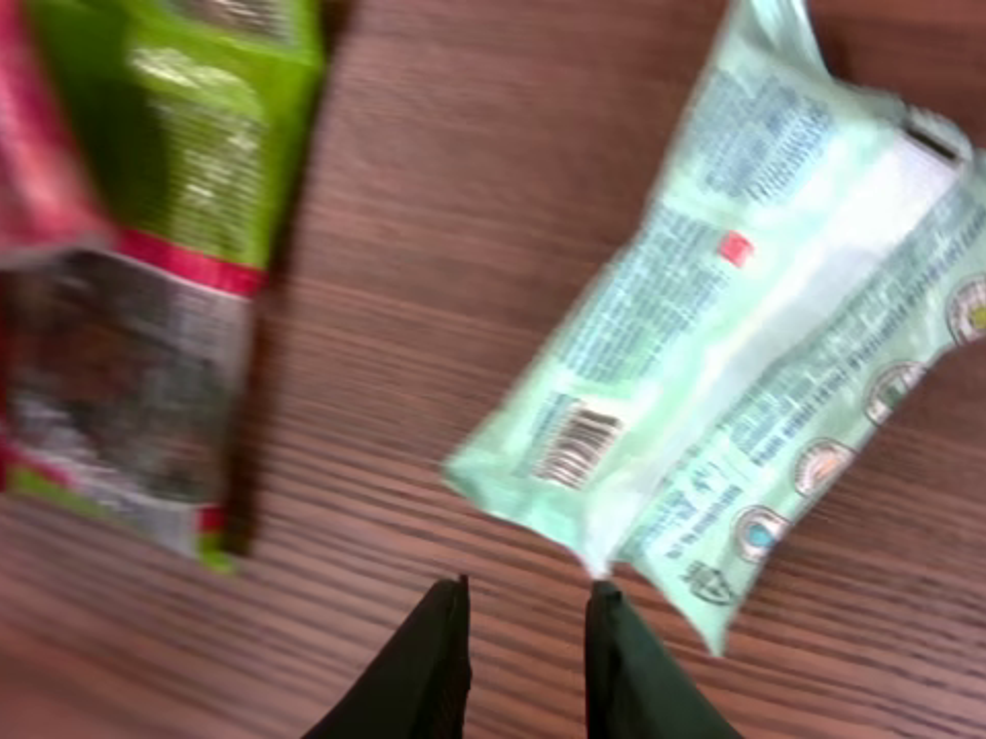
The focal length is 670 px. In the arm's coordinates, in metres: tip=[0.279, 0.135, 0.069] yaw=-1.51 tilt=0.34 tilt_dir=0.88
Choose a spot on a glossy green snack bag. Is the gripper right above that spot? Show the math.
Glossy green snack bag: pixel (187, 74)
Spot straight below the gripper: (606, 441)
Gap right in the picture: about -0.112 m
Gap up in the picture: about 0.094 m
Picture right, in the arm's axes = (cos(yaw), sin(yaw)) = (cos(-1.51), sin(-1.51)) = (0.061, -0.998)
Picture up, in the arm's axes = (-sin(yaw), cos(yaw)) = (0.998, 0.061)
Move = gap right * picture right + gap up * picture up = -0.112 * (0.061, -0.998) + 0.094 * (0.998, 0.061) = (0.087, 0.118) m
New position = tip + move = (0.279, 0.135) + (0.087, 0.118) = (0.366, 0.253) m
Distance to move = sqrt(0.087^2 + 0.118^2) = 0.147 m
Lined up (within 0.02 m)? 0.147 >= 0.02, so no
